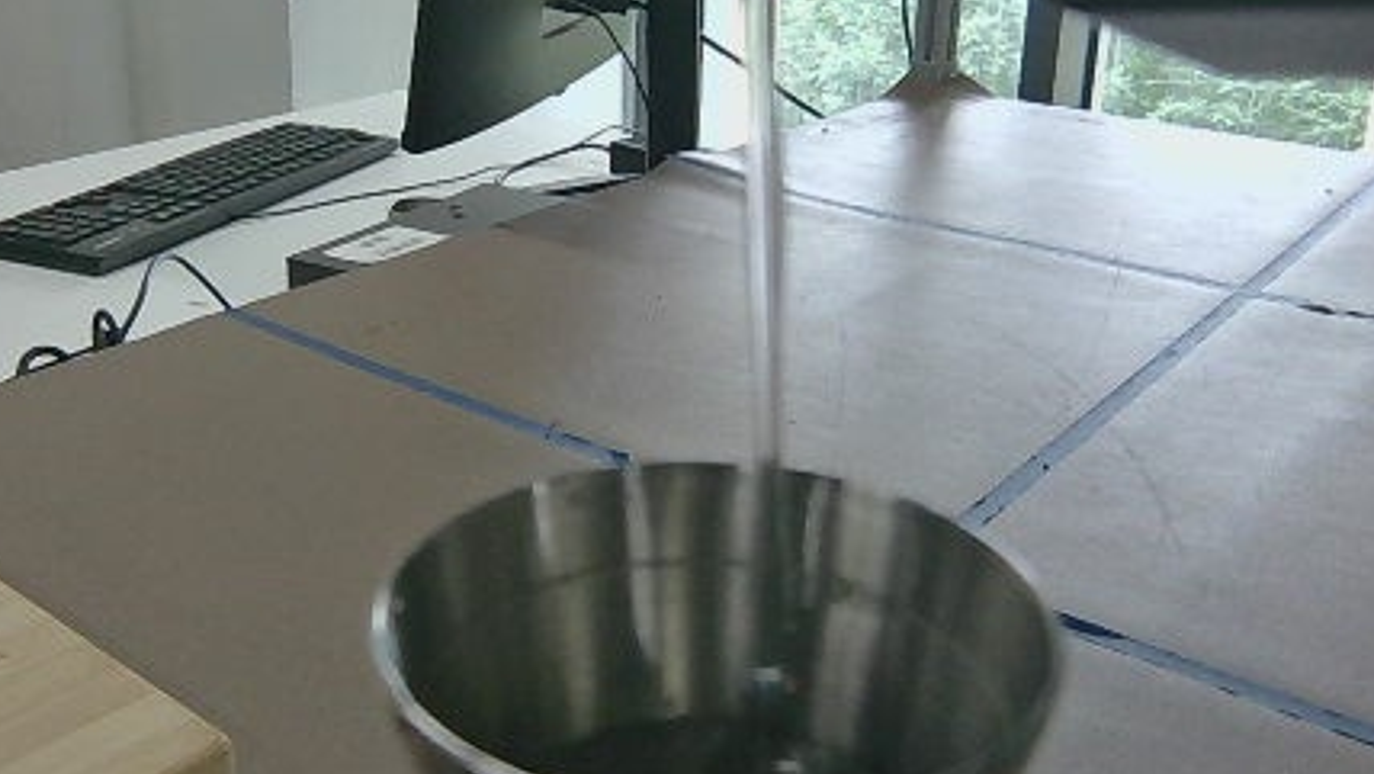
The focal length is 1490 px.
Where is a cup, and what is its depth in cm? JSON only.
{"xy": [717, 704], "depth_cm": 14.4}
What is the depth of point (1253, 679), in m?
0.479
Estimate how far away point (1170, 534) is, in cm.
57.1
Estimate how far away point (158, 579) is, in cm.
52.9
